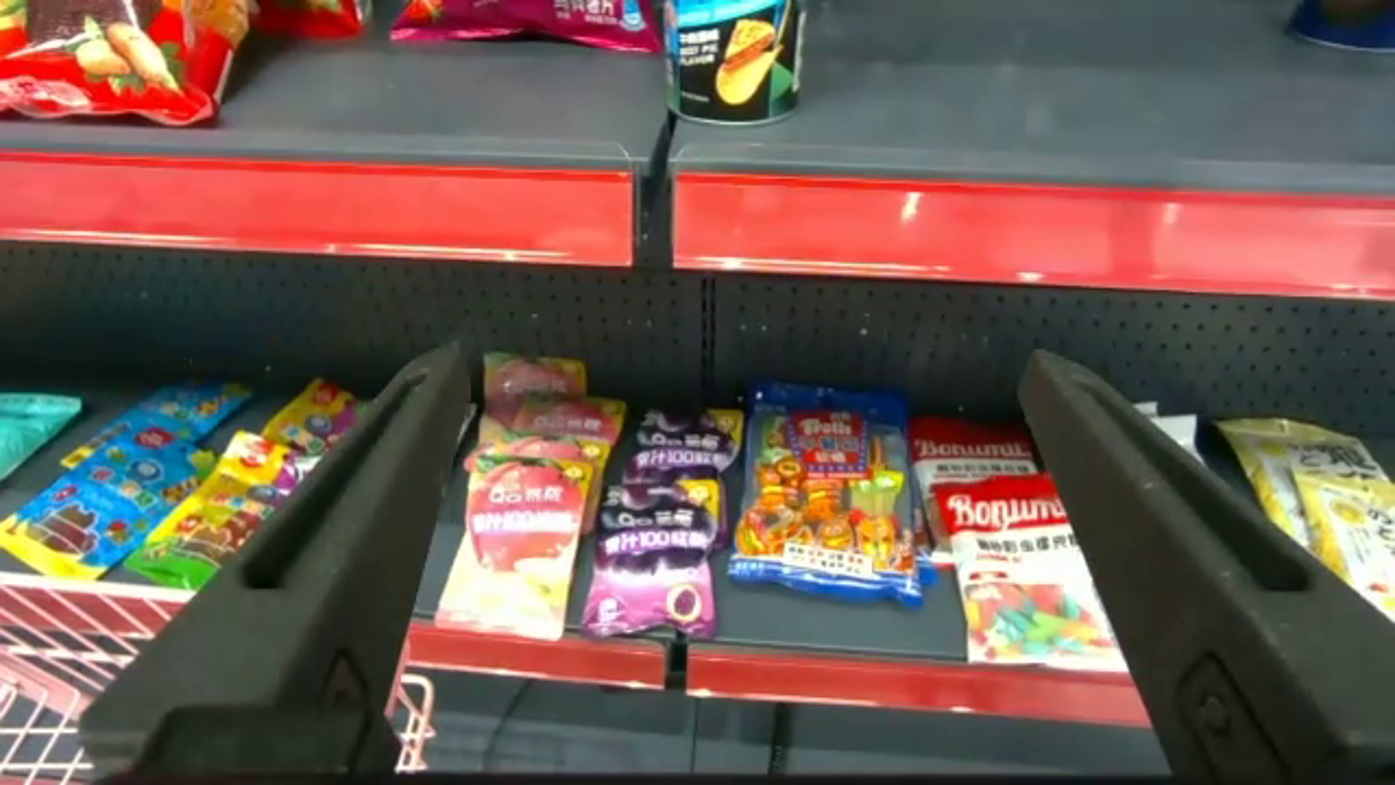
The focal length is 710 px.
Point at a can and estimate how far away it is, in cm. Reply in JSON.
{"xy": [729, 35], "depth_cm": 30.5}
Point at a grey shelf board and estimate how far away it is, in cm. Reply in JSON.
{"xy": [995, 90], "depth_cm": 35.2}
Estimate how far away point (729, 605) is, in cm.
59.6
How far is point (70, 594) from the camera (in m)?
0.393
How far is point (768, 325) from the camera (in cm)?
71.1
